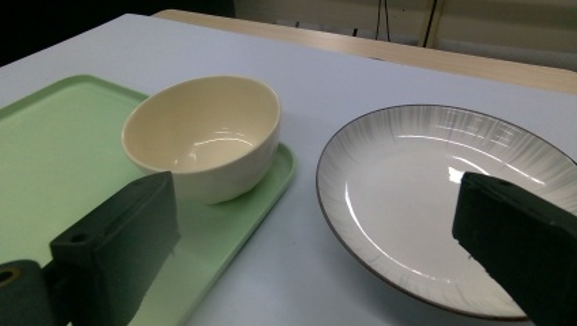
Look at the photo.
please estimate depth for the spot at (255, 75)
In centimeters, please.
39.0 cm
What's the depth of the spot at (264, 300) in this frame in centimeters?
18.6 cm
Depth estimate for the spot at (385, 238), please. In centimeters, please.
20.6 cm
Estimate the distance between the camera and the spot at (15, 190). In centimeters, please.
27.2 cm
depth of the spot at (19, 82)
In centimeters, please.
44.1 cm
